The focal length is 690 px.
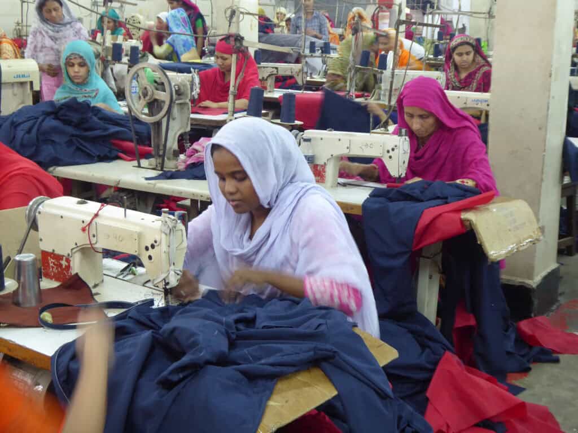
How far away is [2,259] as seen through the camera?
172cm

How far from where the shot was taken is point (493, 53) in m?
3.46

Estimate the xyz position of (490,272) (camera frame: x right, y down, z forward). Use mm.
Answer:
(813, 226, 2762)

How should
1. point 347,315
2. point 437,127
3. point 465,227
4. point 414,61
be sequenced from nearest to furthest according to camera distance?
point 347,315
point 465,227
point 437,127
point 414,61

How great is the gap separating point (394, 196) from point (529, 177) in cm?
106

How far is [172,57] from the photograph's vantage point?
7617mm

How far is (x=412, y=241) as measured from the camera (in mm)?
2494

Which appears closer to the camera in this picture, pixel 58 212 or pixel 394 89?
pixel 58 212

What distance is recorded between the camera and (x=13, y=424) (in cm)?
83

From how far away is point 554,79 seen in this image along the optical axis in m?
3.29

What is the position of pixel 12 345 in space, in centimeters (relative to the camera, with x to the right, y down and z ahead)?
(-61, 28, 150)

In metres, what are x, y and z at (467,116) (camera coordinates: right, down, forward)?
(0.83, -0.46, 3.18)

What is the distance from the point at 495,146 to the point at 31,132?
230 cm

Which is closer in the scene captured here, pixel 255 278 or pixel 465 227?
pixel 255 278

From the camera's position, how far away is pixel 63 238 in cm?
182

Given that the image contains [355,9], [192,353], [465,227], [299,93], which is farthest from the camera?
[355,9]

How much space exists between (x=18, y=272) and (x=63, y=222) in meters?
0.19

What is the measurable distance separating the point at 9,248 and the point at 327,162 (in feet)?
4.71

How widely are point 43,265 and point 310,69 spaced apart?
6.67m

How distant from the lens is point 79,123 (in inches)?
137

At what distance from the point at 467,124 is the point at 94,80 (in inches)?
104

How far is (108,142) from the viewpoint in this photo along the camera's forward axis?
11.8 feet

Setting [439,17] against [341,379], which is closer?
[341,379]
